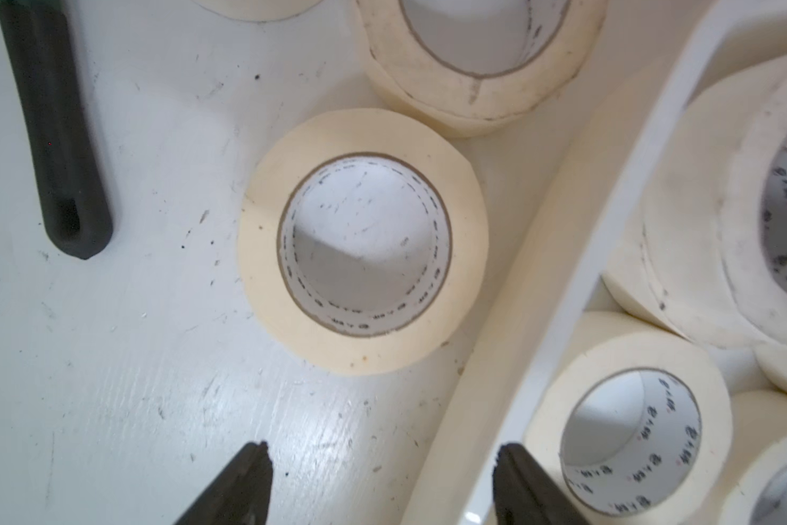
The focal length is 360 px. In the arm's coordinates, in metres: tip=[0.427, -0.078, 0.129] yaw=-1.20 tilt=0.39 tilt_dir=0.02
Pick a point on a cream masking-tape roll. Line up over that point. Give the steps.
Cream masking-tape roll: at (362, 244)
Spot straight below the gripper: (361, 353)
Offset right in the image ≈ 0.005 m
Offset up in the image ≈ 0.048 m
Image right, in the arm's axes = (cos(yaw), sin(yaw)) = (cos(-1.20), sin(-1.20)) = (0.362, -0.932)
Image up, in the arm's axes = (-sin(yaw), cos(yaw)) = (0.932, 0.362)
Move = offset right · image right + offset up · image up = 0.005 · (0.362, -0.932) + 0.048 · (0.932, 0.362) = (0.047, 0.013) m
New position = tip + move = (0.427, -0.078) + (0.047, 0.013) = (0.474, -0.065) m
Length of the move = √(0.047² + 0.013²) = 0.049 m
Already lined up (within 0.02 m)? 0.049 ≥ 0.02, so no
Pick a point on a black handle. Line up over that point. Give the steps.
Black handle: at (36, 33)
Spot straight below the gripper: (361, 353)
Offset right in the image ≈ -0.140 m
Offset up in the image ≈ 0.138 m
Image right, in the arm's axes = (cos(yaw), sin(yaw)) = (cos(-1.20), sin(-1.20)) = (0.362, -0.932)
Image up, in the arm's axes = (-sin(yaw), cos(yaw)) = (0.932, 0.362)
Move = offset right · image right + offset up · image up = -0.140 · (0.362, -0.932) + 0.138 · (0.932, 0.362) = (0.078, 0.180) m
New position = tip + move = (0.427, -0.078) + (0.078, 0.180) = (0.505, 0.102) m
Length of the move = √(0.078² + 0.180²) = 0.196 m
Already lined up (within 0.02 m)? 0.196 ≥ 0.02, so no
